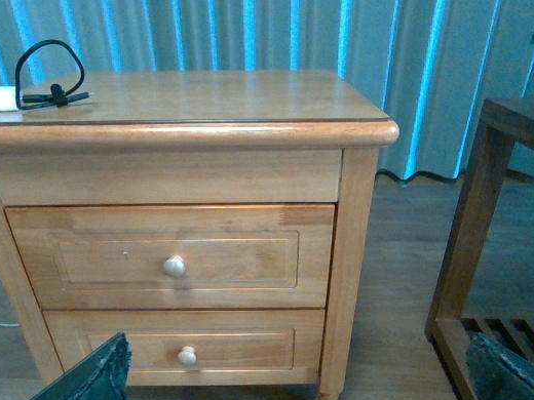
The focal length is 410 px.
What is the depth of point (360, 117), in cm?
40.9
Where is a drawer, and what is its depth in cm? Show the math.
Position in the image: (248, 255)
Edge pixels: (22, 258), (329, 256)
Size in pixels = sqrt((329 - 22)^2 + (258 - 256)^2) = 307 px
Real size ≈ 36.7 cm
Distance from the camera = focal length * real size / size in pixels = 410 * 36.7 / 307 = 49.0 cm
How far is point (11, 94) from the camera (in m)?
0.44
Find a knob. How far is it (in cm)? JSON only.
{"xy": [186, 356], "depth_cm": 55.6}
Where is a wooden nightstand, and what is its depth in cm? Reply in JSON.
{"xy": [184, 210], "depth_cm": 45.4}
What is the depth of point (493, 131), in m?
0.62
